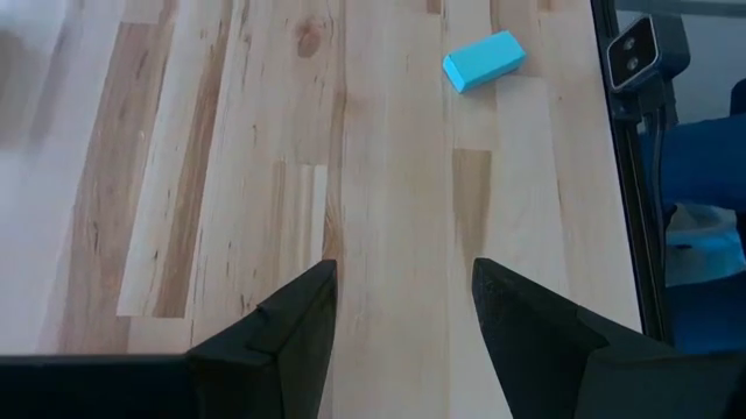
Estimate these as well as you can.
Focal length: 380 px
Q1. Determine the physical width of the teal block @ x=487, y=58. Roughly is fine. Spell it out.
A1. Three centimetres

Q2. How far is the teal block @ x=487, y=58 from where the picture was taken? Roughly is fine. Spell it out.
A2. Thirty centimetres

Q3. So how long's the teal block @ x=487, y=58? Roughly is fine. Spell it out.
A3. Six centimetres

